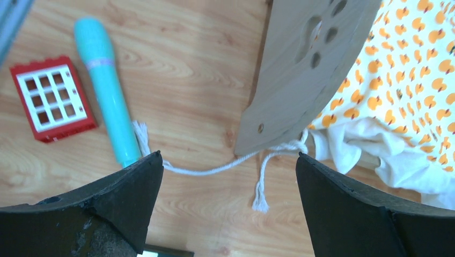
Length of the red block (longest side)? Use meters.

0.098 metres

